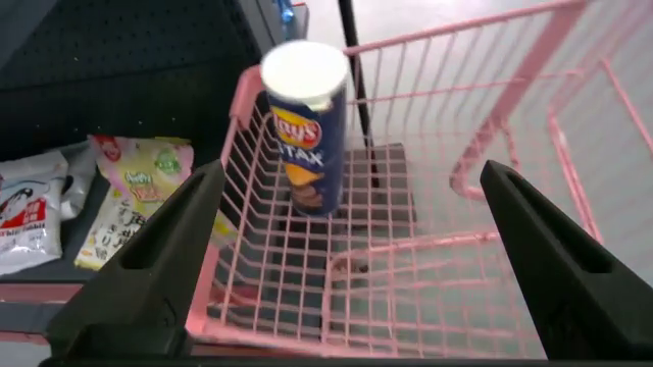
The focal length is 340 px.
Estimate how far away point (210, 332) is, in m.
0.254
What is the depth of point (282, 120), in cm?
28.4
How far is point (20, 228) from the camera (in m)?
0.591
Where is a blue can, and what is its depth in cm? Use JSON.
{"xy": [307, 105], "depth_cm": 25.6}
